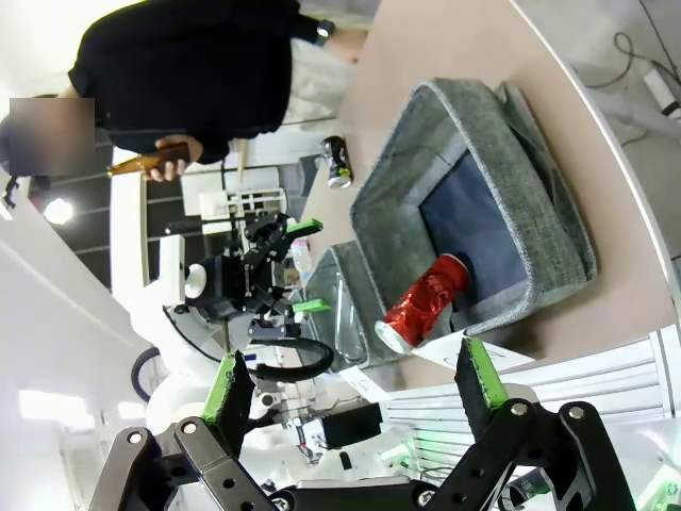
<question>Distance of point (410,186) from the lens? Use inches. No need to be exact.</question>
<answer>20 in.</answer>
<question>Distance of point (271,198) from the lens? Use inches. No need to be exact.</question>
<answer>207 in.</answer>
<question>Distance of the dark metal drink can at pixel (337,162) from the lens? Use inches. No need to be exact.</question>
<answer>32 in.</answer>
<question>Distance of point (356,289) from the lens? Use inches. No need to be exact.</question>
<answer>25 in.</answer>
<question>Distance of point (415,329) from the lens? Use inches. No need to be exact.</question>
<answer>17 in.</answer>
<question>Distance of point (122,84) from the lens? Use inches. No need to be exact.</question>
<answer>26 in.</answer>
